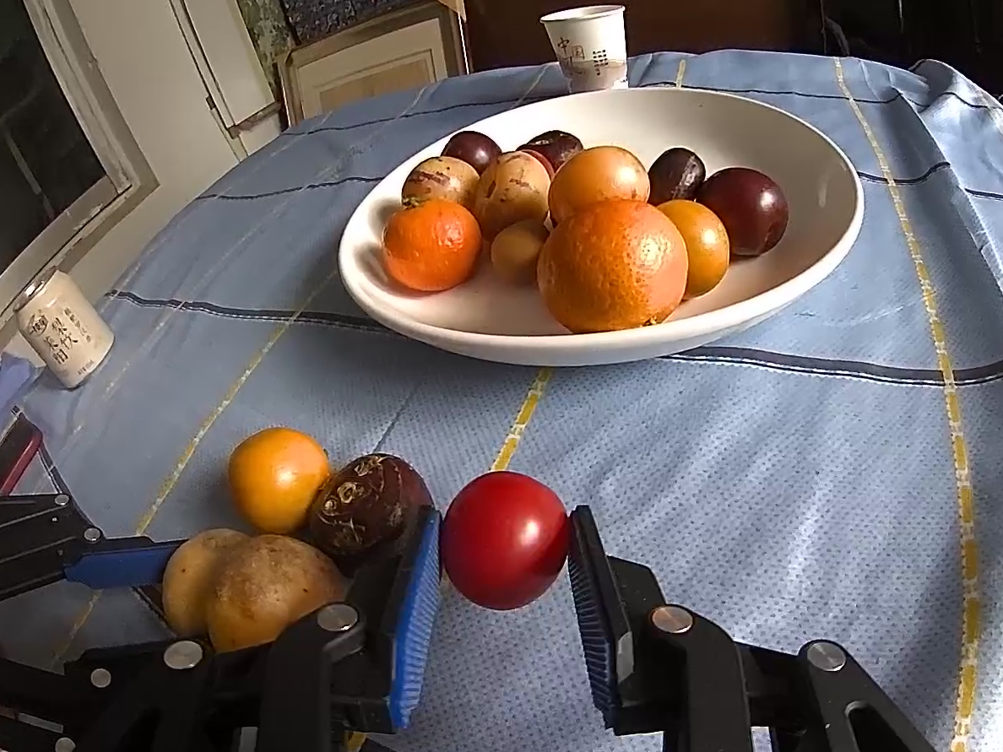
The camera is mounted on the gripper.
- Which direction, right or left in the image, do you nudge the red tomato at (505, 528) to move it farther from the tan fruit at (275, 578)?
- right
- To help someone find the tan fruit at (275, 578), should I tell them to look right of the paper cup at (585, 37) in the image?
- no
